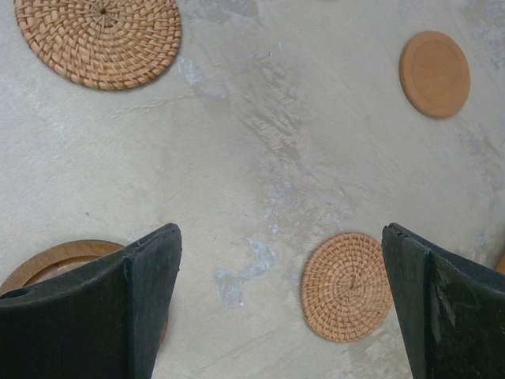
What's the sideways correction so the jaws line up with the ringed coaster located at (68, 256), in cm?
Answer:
Relative to the jaws, the side-to-side position of the ringed coaster located at (68, 256) is 14.5 centimeters to the left.
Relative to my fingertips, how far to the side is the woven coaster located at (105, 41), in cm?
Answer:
The side-to-side move that centers the gripper on the woven coaster located at (105, 41) is 12.9 centimeters to the left.
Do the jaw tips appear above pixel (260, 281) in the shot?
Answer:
Yes.
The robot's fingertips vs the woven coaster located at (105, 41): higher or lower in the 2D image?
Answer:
In the 2D image, the robot's fingertips appear lower than the woven coaster located at (105, 41).
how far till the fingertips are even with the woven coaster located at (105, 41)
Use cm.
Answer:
Only counting the approach direction, the woven coaster located at (105, 41) is forward of the fingertip plane by 15.9 centimeters.
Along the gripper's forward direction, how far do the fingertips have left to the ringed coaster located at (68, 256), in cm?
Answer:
The ringed coaster located at (68, 256) lies ahead of the gripper tips, along the gripper axis, by 3.0 centimeters.
